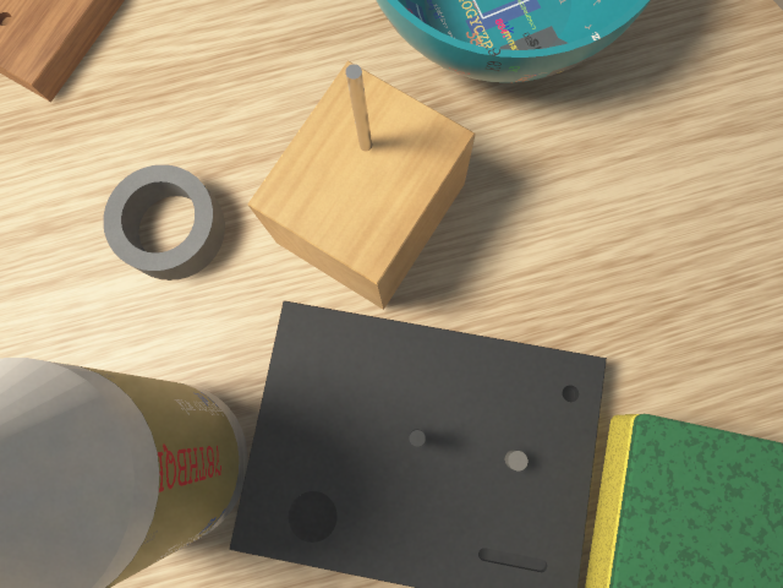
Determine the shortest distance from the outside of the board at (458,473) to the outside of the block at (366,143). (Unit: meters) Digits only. 0.006
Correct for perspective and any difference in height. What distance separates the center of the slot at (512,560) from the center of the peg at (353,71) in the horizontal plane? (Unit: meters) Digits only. 0.165
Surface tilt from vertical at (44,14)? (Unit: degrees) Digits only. 90
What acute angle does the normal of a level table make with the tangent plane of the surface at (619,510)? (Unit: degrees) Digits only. 2
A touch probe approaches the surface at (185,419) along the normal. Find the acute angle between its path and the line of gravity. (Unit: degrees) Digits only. 90
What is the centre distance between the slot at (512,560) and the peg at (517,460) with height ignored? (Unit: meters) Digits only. 0.038
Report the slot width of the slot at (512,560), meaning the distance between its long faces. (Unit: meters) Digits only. 0.005
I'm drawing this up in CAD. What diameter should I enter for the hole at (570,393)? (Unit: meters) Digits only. 0.007
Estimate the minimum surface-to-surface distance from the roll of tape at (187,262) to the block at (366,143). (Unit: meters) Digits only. 0.025
